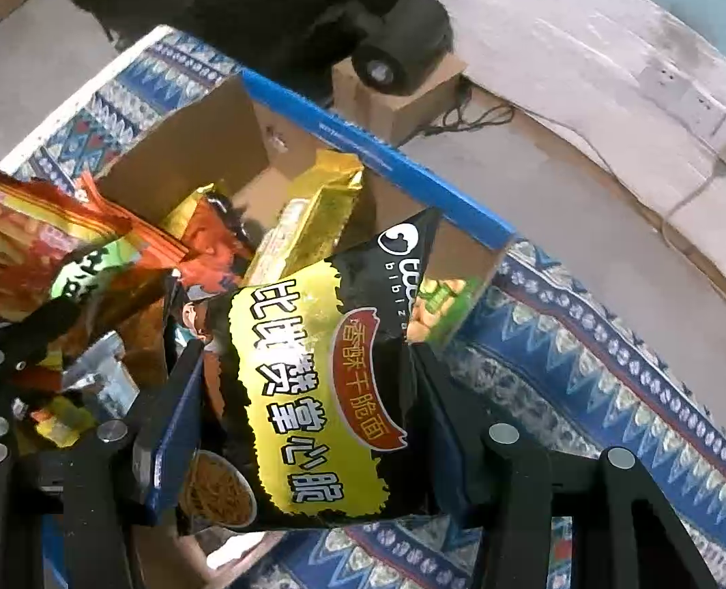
How far is the black bag seen at (319,386) from where the picture was taken? A rough figure will do.
approximately 4 inches
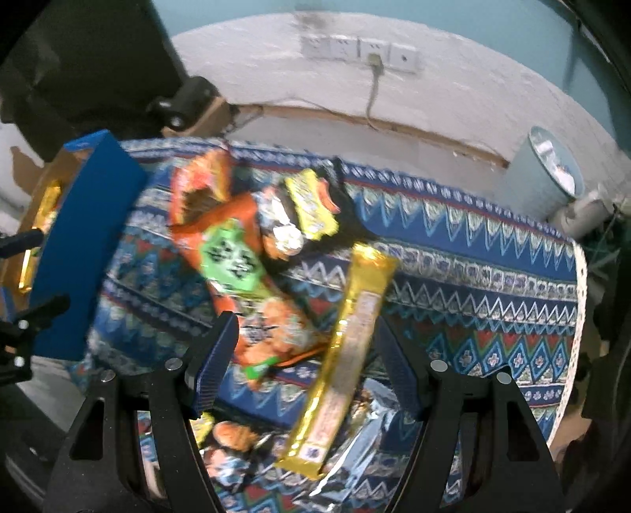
How far is the orange-and-green bag seen at (236,268) from where the picture was taken? A rough figure will do.
approximately 7 inches
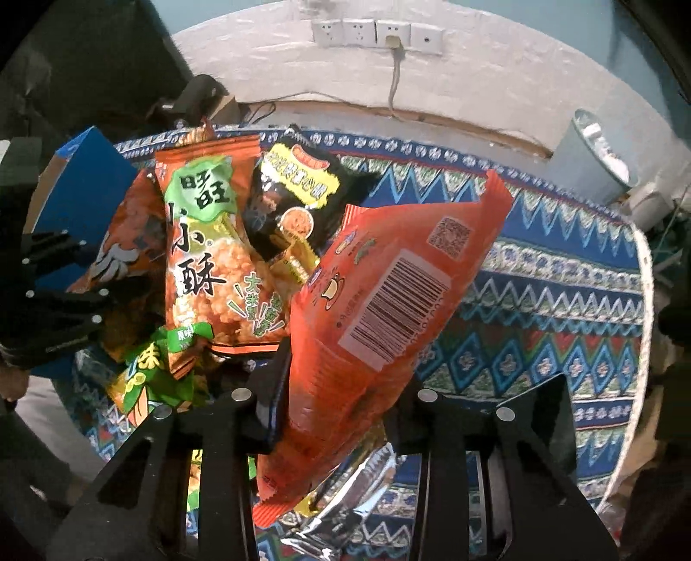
How far is the point at (358,118) from where the picture was taken? A rough figure will do.
approximately 29 inches
